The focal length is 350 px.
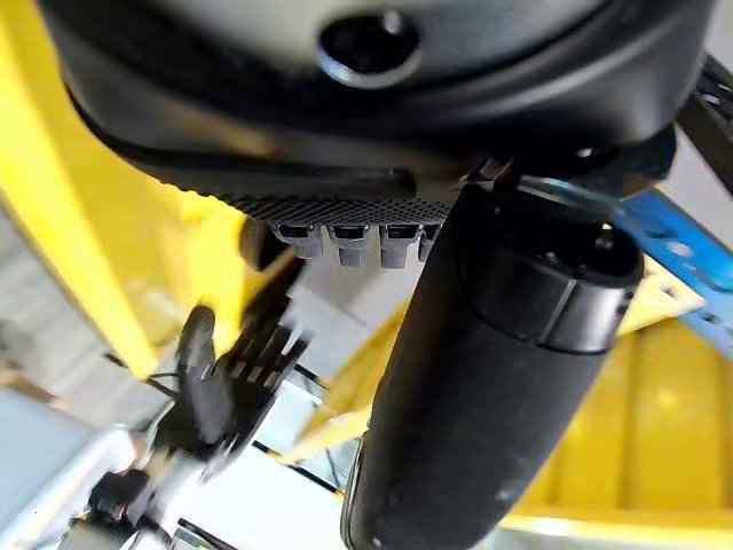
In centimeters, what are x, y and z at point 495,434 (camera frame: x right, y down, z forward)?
(2.1, 2.6, 6.4)

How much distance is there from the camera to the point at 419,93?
0.151ft

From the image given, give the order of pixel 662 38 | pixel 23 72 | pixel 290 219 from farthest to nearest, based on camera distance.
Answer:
pixel 23 72 → pixel 290 219 → pixel 662 38

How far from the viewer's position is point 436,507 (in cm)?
7.5

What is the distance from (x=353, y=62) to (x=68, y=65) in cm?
4.0

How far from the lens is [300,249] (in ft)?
0.452

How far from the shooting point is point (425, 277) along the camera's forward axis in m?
0.065

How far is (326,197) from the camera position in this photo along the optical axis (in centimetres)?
6.8

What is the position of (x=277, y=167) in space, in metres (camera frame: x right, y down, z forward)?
(-0.018, -0.021, 0.059)

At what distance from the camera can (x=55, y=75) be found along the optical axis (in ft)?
0.479

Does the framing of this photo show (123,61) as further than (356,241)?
No

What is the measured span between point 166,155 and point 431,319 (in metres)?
0.053

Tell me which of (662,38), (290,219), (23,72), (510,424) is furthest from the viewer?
(23,72)

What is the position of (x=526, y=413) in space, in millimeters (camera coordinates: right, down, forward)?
(25, 21, 61)

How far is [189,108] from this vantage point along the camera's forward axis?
0.050m

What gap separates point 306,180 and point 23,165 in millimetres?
196

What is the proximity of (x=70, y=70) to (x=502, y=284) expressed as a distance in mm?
69

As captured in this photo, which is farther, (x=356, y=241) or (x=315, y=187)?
(x=356, y=241)

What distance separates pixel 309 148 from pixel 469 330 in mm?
39

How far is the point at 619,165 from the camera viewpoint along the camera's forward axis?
0.173 ft

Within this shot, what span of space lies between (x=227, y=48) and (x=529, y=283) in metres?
0.051

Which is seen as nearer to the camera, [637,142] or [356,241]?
[637,142]

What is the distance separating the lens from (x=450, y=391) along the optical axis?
62 mm
